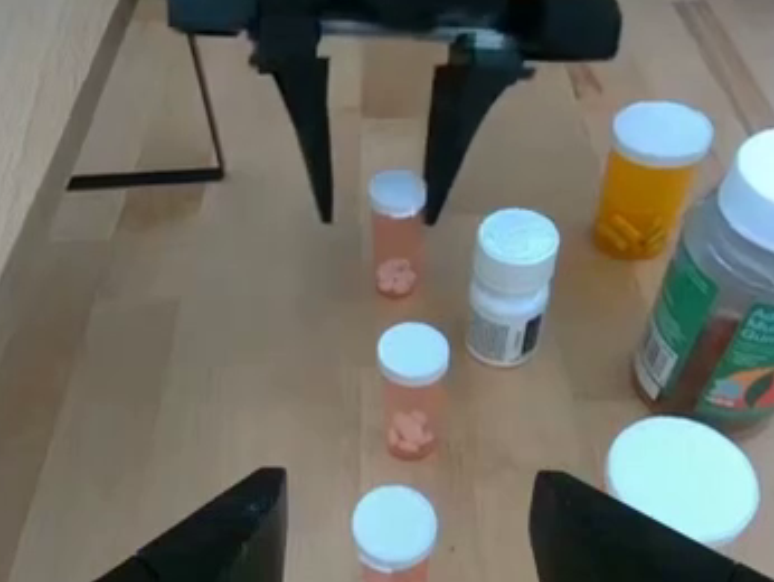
In the real world, how wide is the small pinkish bottle at (412, 343) in mm?
22

Distance, the small pink-bodied bottle at (392, 522) to the small pinkish bottle at (412, 343) in mm?
76

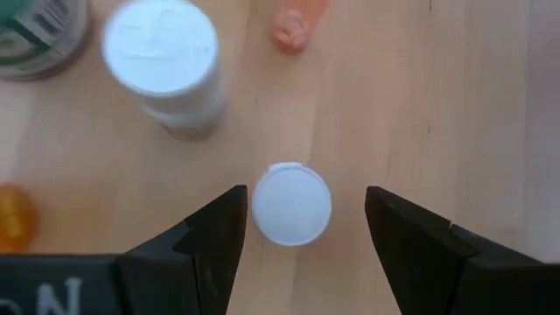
In the real world, how wide is the white cap at (290, 195) in mm?
23

